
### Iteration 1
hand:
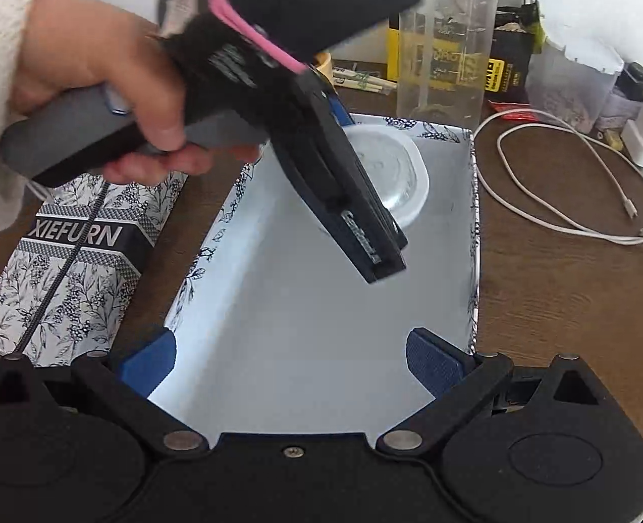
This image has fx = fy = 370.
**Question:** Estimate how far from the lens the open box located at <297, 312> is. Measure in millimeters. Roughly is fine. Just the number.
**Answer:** 286

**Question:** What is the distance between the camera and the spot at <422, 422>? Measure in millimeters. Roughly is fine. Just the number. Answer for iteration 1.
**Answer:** 64

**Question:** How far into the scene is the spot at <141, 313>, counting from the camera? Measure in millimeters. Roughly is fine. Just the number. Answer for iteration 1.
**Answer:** 287


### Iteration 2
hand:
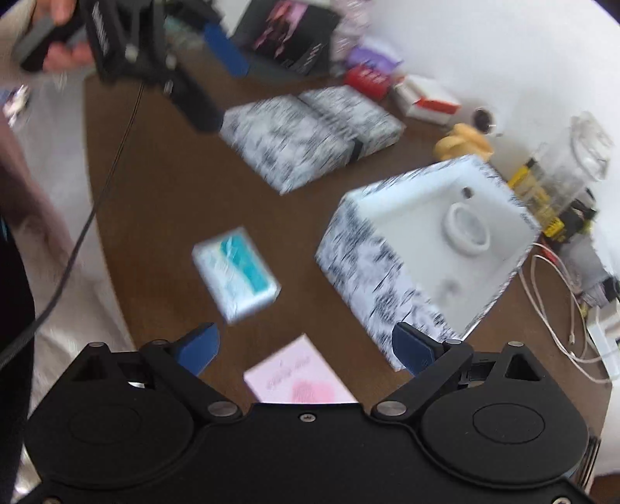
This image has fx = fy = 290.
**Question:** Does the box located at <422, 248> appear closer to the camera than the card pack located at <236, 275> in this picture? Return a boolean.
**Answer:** False

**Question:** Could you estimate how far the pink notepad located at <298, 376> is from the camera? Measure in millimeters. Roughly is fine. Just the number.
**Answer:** 246

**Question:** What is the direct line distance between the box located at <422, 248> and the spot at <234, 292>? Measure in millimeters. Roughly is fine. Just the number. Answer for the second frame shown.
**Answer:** 246


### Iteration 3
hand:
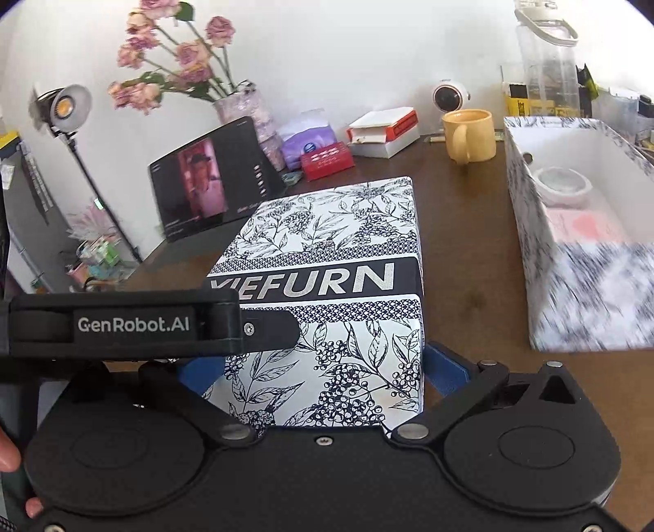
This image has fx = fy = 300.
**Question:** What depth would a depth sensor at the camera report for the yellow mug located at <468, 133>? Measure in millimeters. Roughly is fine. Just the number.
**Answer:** 421

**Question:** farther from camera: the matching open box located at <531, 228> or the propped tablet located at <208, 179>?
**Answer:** propped tablet


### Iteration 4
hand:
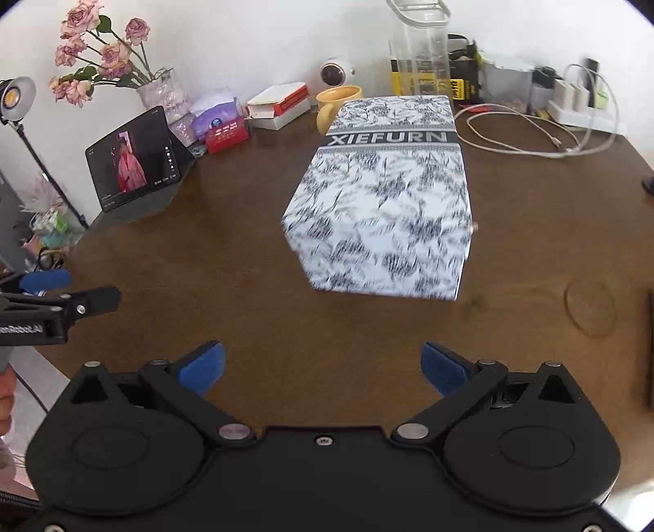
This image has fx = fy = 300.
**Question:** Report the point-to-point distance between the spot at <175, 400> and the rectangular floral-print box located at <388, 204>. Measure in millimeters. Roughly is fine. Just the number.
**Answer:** 215

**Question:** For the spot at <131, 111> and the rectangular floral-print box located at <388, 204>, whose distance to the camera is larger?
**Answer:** spot at <131, 111>

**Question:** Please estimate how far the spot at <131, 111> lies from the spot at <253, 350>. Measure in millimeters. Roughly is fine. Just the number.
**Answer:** 996

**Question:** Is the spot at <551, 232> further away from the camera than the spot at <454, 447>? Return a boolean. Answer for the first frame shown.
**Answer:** True

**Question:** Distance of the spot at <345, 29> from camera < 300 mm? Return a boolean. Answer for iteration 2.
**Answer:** False

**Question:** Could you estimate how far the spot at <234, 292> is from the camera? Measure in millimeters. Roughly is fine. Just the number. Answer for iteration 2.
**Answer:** 260

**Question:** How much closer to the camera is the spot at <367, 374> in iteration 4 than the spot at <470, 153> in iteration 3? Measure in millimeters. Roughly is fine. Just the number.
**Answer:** 183

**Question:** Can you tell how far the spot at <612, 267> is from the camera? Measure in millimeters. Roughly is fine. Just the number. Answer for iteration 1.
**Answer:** 281

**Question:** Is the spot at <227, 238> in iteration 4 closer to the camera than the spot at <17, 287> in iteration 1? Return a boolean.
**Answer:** False

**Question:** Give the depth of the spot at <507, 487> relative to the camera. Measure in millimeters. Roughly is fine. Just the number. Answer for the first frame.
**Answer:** 44

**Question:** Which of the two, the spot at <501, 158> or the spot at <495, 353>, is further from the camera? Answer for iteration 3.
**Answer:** spot at <501, 158>

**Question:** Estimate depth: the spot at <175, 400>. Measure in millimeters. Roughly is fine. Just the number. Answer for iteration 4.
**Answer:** 64

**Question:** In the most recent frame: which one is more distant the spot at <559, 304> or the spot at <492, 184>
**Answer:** spot at <492, 184>

